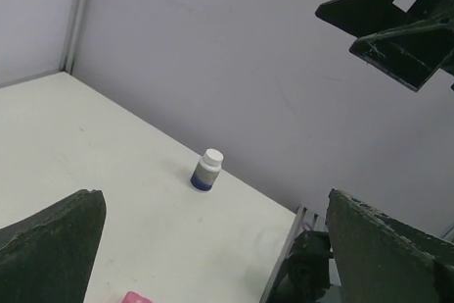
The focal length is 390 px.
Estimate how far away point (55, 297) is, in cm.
10.6
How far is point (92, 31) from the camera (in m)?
0.987
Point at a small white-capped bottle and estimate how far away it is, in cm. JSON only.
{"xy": [204, 176], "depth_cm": 80.1}
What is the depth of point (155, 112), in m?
1.002
